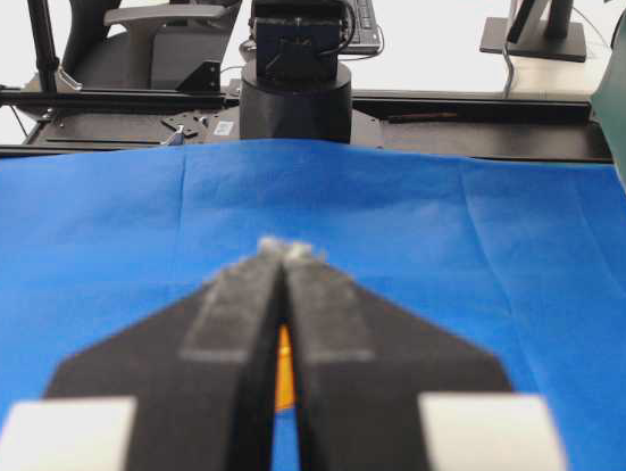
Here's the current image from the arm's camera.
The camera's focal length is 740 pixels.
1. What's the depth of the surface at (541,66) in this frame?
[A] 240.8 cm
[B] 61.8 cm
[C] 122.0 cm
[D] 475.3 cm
C
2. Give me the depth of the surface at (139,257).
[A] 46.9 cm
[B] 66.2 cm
B
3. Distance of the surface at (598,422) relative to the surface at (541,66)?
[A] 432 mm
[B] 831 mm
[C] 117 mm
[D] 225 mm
B
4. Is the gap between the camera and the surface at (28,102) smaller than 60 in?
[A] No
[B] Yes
B
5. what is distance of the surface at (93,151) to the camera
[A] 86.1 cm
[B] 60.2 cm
A
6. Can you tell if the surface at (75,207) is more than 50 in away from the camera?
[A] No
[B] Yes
A
